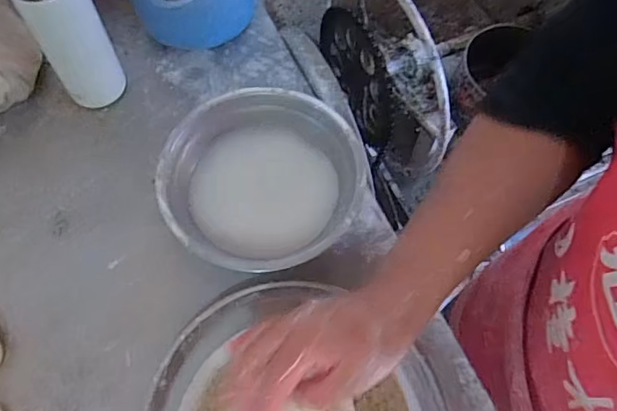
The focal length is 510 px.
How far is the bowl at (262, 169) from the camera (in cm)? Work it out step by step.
Opposite edges: (155, 177), (369, 177)
Actual span ≈ 21.4 cm
Apparent span = 369 - 155 = 214 px
Distance = focal length * actual span / apparent span = 510 * 21.4 / 214 = 51.0 cm
